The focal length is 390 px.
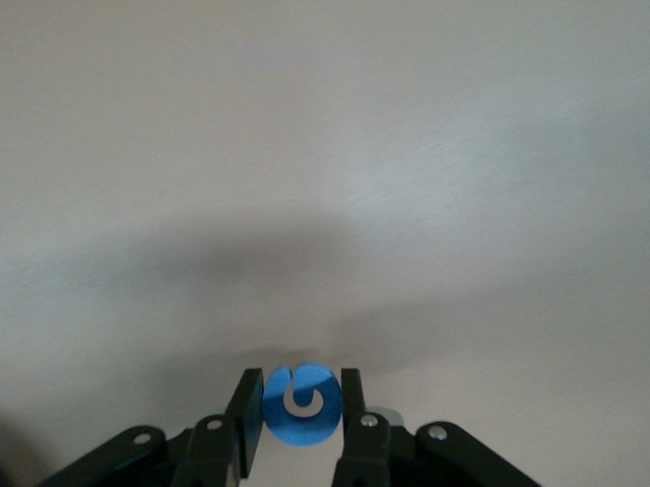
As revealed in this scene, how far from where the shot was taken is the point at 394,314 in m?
0.20

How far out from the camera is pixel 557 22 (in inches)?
7.77

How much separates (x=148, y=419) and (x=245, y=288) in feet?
0.29

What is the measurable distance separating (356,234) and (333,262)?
0.73 inches

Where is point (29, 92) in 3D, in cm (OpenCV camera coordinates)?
(-15.1, -7.8, 19.8)

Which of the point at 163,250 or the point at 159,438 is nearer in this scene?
the point at 159,438

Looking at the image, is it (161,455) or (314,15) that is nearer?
(161,455)

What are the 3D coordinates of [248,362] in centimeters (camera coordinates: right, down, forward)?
(-4.1, 6.2, 20.6)

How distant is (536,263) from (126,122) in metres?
0.22

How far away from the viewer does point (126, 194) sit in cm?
20.1

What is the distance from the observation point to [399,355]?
0.21 m

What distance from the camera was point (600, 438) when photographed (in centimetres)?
20.8

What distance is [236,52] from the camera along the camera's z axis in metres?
0.20

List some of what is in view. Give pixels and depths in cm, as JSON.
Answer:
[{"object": "blue letter", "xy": [300, 400], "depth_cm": 15.2}]

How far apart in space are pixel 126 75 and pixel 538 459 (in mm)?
295

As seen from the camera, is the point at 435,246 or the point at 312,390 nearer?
the point at 312,390

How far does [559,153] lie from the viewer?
0.20m

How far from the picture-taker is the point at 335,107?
0.20 meters
